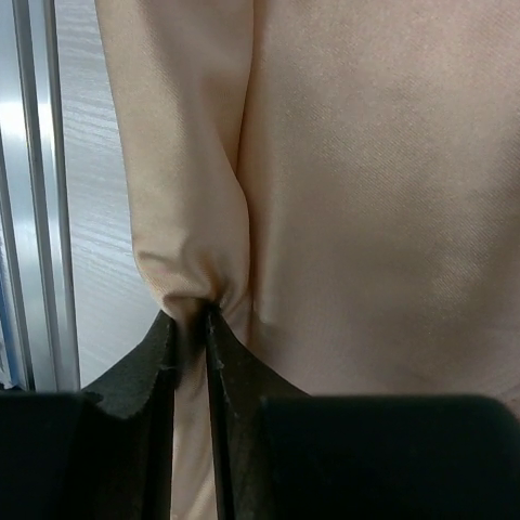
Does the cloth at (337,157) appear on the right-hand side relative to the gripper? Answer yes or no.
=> yes
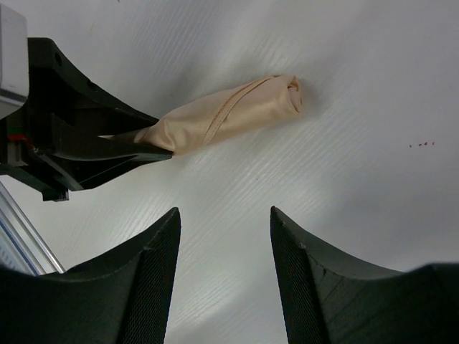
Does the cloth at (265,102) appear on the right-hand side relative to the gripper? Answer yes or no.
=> yes
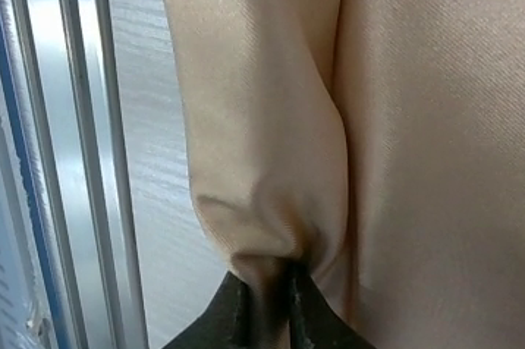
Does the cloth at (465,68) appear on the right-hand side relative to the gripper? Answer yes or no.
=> yes
